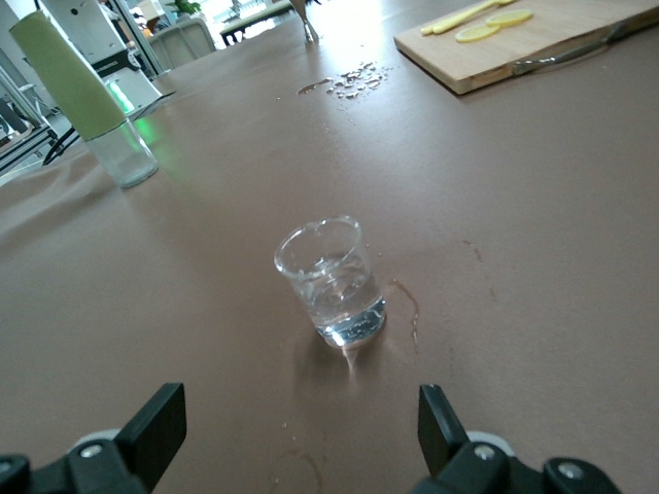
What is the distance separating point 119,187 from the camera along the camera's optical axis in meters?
0.628

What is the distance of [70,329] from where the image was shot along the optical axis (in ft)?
1.150

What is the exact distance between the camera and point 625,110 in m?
0.316

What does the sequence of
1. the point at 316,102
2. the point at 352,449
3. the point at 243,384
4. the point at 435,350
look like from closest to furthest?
1. the point at 352,449
2. the point at 435,350
3. the point at 243,384
4. the point at 316,102

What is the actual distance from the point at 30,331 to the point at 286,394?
0.986 feet

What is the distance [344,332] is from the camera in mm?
225

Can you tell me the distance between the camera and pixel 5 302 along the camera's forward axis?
44.2 cm

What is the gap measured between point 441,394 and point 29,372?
1.126 ft

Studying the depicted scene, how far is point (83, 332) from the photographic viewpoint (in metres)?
0.339

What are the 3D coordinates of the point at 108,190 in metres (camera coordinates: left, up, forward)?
(0.358, 0.093, 0.635)

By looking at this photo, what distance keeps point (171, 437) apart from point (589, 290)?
20.5 centimetres

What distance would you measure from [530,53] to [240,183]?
35.4cm

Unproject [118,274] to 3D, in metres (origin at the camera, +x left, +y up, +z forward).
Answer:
(0.215, -0.026, 0.401)

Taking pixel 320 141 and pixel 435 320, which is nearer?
pixel 435 320

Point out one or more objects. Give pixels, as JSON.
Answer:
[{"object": "small clear glass", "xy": [332, 281]}]

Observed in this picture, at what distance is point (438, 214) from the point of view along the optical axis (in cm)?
29.6

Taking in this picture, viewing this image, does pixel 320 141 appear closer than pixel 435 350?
No

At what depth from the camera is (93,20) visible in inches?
37.65
